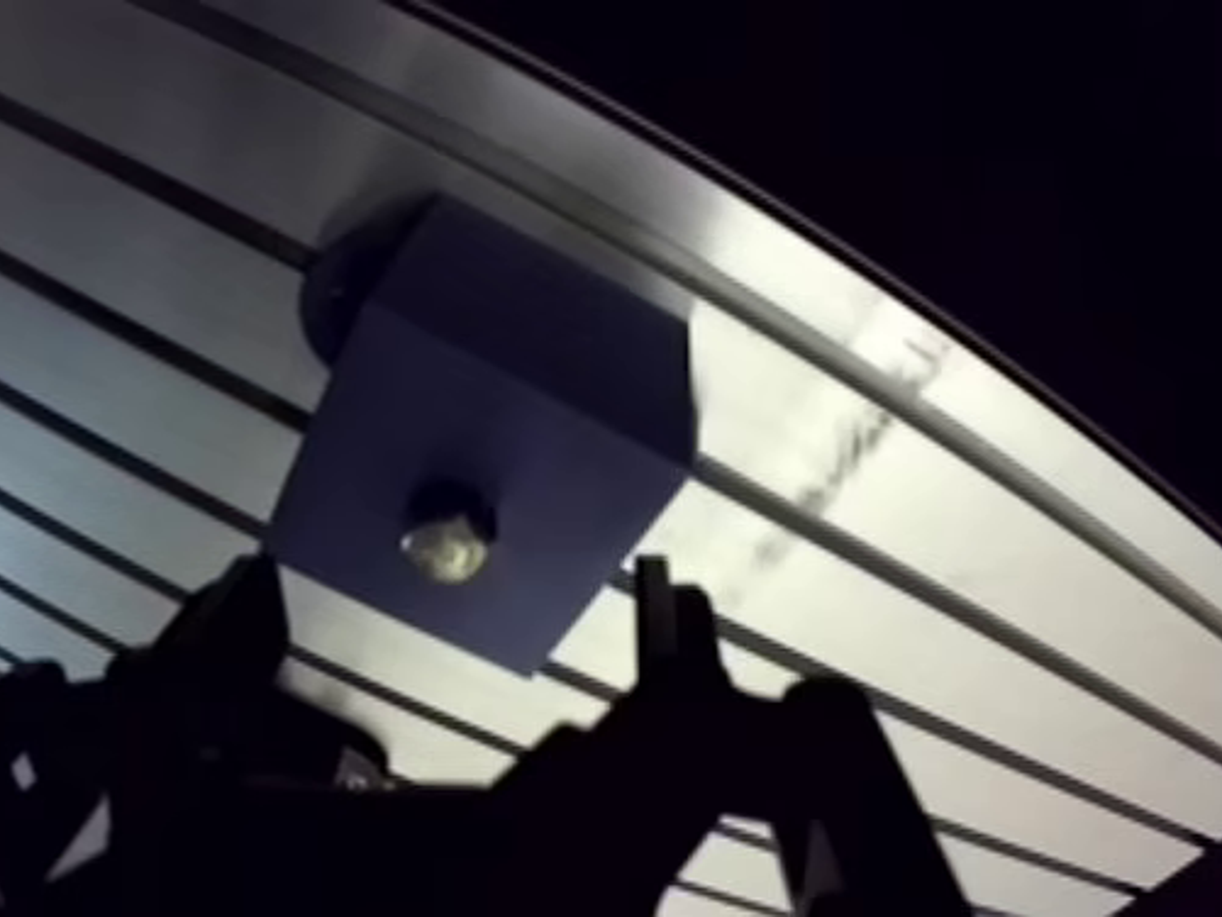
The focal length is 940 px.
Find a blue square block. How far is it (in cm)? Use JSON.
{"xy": [513, 371], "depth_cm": 18.3}
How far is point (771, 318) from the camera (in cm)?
25.5
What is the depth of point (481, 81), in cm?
21.3
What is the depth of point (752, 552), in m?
0.292
